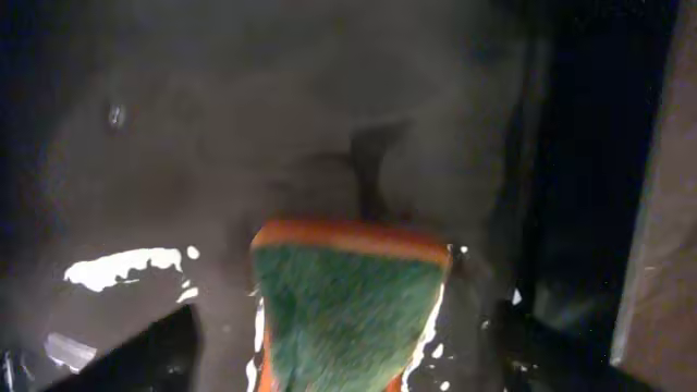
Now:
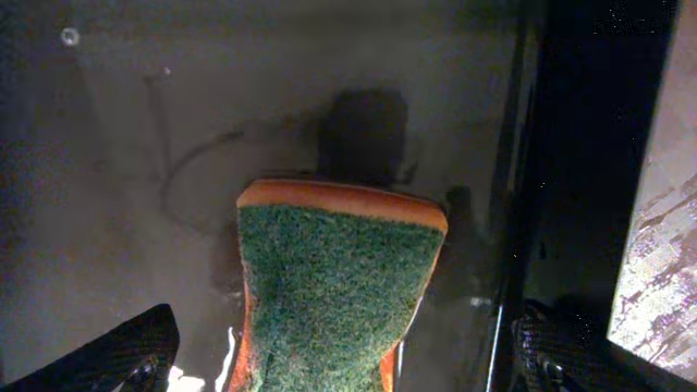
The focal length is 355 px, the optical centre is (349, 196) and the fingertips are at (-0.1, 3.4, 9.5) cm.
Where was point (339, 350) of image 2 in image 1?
[350, 380]
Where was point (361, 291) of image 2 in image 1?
[368, 325]
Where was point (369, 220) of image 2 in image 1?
[374, 258]
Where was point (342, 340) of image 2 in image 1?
[353, 372]
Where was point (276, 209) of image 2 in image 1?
[287, 250]
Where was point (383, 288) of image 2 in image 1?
[389, 321]
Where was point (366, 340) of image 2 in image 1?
[374, 371]
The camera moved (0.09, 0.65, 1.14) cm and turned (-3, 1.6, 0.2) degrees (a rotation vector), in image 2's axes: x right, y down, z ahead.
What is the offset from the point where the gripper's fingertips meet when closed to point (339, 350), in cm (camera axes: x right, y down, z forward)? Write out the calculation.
Match in image 1: (350, 380)
Lens distortion: small
Corrected for the turn = (350, 380) rotated by (3, -1.6, -0.2) degrees = (341, 357)
Shift in y = 357 - 350 = 7 px, too small to triangulate
Estimated depth ≈ 9.3 cm
Right of the camera = (x - centre x) × depth / focal length = (339 - 349) × 9.3 / 355 = -0.3 cm
Down from the camera = (y - centre y) × depth / focal length = (350 - 196) × 9.3 / 355 = 4.0 cm
Offset = (right, down, depth) - fingertips = (-0.3, 4.0, 9.3) - (-0.1, 3.4, 9.5) = (-0.2, 0.6, -0.2) cm
Between the fingers? yes
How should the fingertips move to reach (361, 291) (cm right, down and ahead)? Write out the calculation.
Match in image 1: (368, 325)
Lens distortion: small, but the parallax is too slight for a reliable depth
Estimated depth ≈ 9.1 cm
Right of the camera = (x - centre x) × depth / focal length = (361 - 349) × 9.1 / 355 = 0.3 cm
Down from the camera = (y - centre y) × depth / focal length = (291 - 196) × 9.1 / 355 = 2.4 cm
Offset = (right, down, depth) - fingertips = (0.3, 2.4, 9.1) - (-0.1, 3.4, 9.5) = (0.4, -1.0, -0.4) cm
Between the fingers? maybe
